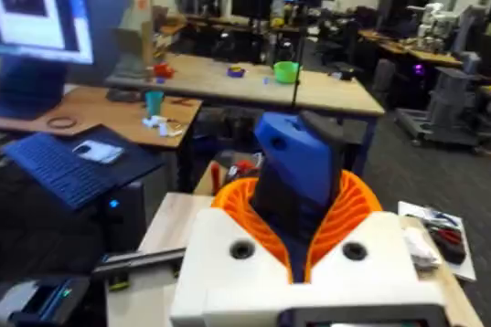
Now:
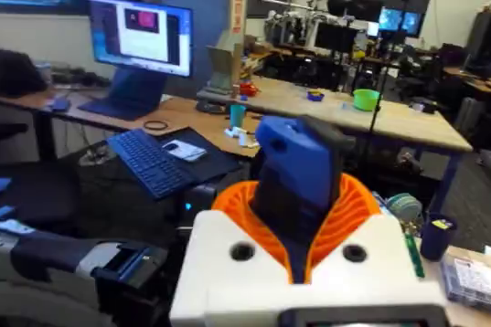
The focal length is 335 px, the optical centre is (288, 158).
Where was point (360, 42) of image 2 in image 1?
[277, 9]
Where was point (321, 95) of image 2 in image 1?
[242, 70]
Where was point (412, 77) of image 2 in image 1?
[331, 41]
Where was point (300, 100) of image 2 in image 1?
[220, 77]
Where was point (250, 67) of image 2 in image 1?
[164, 45]
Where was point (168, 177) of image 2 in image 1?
[84, 184]
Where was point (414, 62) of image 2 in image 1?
[332, 26]
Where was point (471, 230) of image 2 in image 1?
[390, 184]
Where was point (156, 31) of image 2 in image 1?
[45, 14]
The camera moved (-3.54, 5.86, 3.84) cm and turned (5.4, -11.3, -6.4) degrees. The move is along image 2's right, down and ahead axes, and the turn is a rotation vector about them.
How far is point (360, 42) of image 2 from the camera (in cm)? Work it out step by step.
Match in image 1: (277, 9)
Lens distortion: small
Corrected for the turn = (277, 9) rotated by (-5.4, 11.3, 6.4) degrees = (357, 47)
Shift in y = 47 - 42 = 5 px, too small to triangulate
Depth: about 573.0 cm
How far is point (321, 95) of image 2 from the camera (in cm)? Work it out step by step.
Match in image 1: (242, 70)
Lens distortion: small
Corrected for the turn = (242, 70) rotated by (-5.4, 11.3, 6.4) degrees = (317, 103)
Shift in y = 103 - 95 = 8 px, too small to triangulate
Depth: about 270.9 cm
